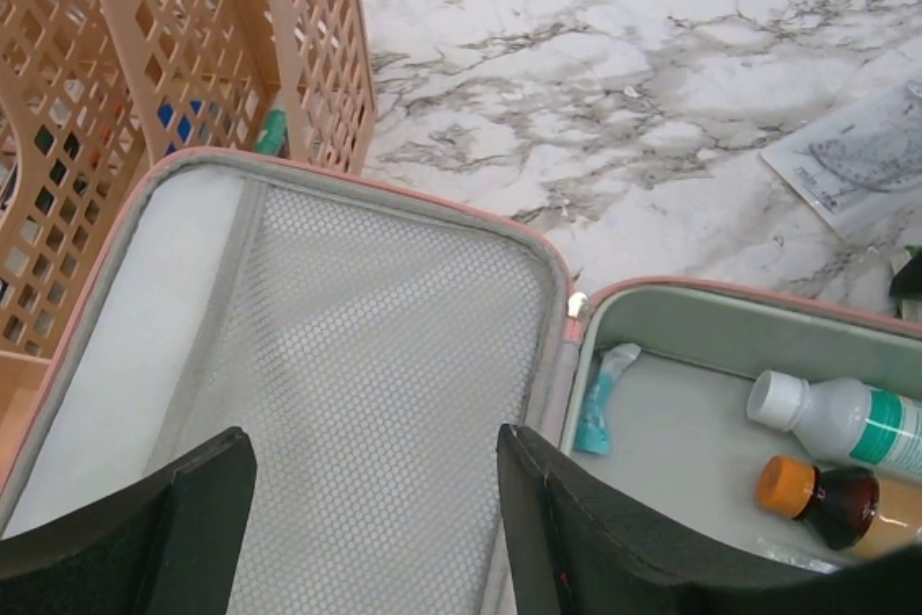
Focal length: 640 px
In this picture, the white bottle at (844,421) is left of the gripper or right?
right
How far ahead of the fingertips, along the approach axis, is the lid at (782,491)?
about 0.070 m
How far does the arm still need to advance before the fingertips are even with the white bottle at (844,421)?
about 0.097 m
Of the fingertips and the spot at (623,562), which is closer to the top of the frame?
the fingertips
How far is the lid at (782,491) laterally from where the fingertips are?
0.196 m right
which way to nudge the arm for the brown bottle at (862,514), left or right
right
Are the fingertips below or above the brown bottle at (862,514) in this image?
above
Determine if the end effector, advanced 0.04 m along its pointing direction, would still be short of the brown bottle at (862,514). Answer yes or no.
yes
